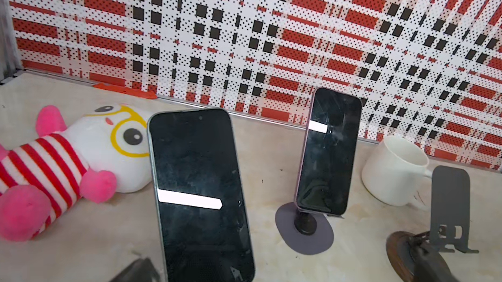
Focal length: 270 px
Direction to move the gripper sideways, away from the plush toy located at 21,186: right.
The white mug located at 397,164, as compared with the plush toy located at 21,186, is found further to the right in the image.
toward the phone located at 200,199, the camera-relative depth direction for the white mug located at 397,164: closer
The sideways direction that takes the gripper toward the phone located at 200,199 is left.
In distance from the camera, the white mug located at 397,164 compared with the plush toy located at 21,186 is farther.
